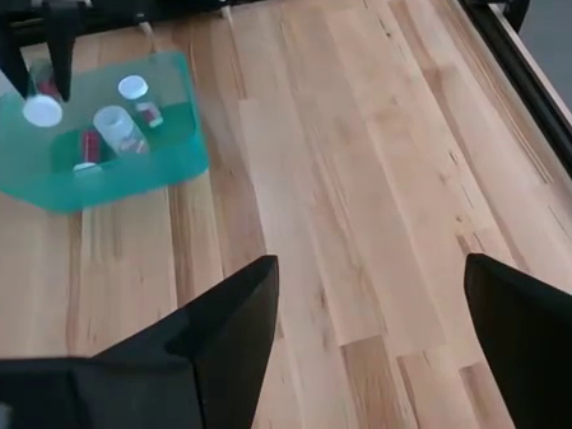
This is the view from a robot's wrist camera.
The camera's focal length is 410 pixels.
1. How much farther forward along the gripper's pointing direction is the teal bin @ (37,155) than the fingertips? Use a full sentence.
The along-axis distance from the fingertips to the teal bin @ (37,155) works out to 308 millimeters.
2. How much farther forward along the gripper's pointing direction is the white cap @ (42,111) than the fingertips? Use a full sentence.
The along-axis distance from the fingertips to the white cap @ (42,111) works out to 264 millimeters.
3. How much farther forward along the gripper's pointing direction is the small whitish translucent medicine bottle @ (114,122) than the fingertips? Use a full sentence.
The along-axis distance from the fingertips to the small whitish translucent medicine bottle @ (114,122) works out to 308 millimeters.
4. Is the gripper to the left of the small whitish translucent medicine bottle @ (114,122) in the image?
Nope
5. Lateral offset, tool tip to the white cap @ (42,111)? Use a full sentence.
Measured left/right from the fingertips, the white cap @ (42,111) sits 269 millimeters left.
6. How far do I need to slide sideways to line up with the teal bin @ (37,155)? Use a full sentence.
The horizontal offset in the image from the tool tip to the teal bin @ (37,155) is 317 millimeters left.
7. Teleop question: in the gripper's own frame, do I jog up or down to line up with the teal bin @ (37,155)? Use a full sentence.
In the gripper's own frame, pointing straight at the teal bin @ (37,155) requires the gripper to move down.
